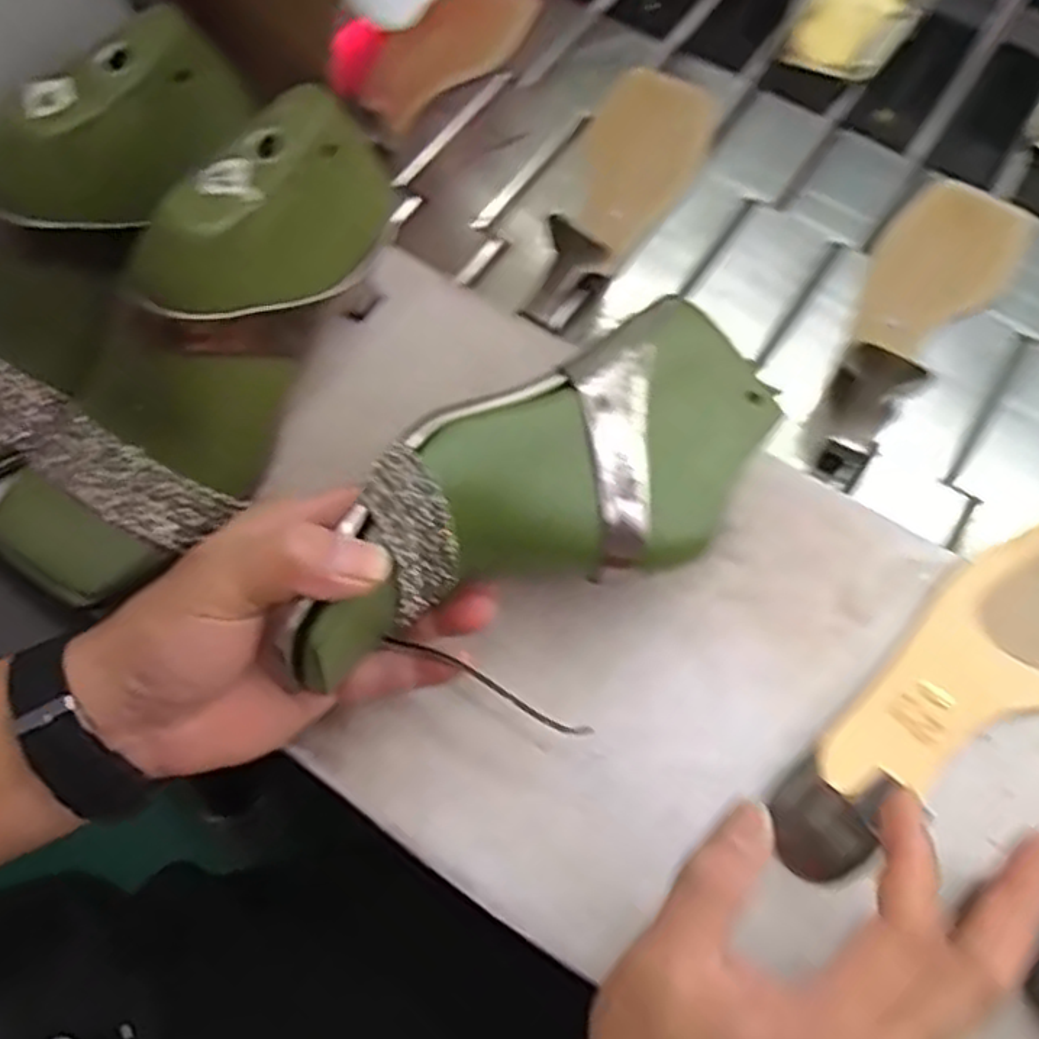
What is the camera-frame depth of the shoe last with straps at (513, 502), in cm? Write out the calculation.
Opposite edges: (288, 640), (773, 393)
Actual span parallel to the image plane ≈ 22.1 cm
Apparent span = sqrt((773 - 288)^2 + (640 - 393)^2) = 544 px
Focal length ≈ 910 px
Depth = focal length * actual span / apparent span = 910 * 22.1 / 544 = 37.0 cm
